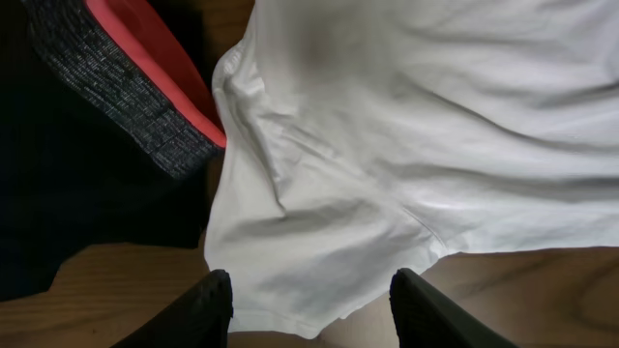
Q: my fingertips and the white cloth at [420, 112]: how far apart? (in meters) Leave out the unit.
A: 0.177
